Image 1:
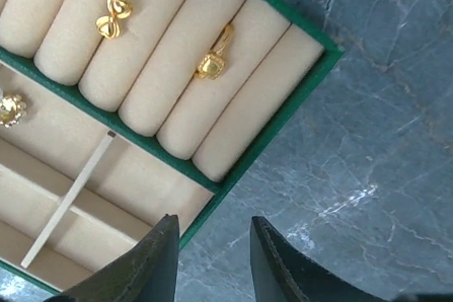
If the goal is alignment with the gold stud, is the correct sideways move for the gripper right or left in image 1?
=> left
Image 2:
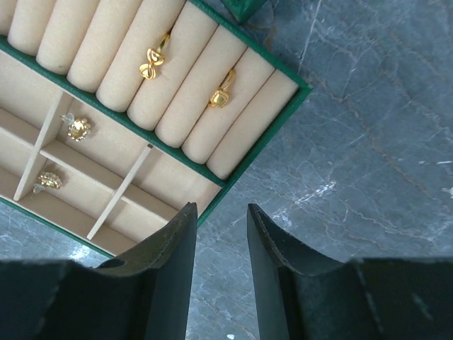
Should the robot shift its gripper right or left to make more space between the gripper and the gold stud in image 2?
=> right
